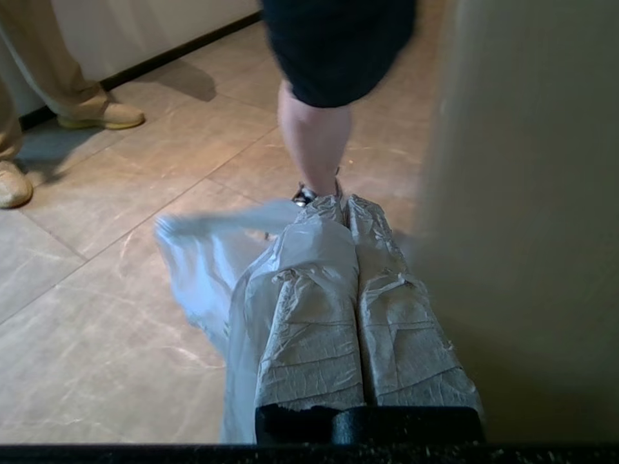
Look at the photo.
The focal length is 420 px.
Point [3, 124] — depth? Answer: 1.21 meters
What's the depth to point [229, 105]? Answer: 1.60 meters
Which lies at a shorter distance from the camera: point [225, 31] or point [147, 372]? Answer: Point [147, 372]
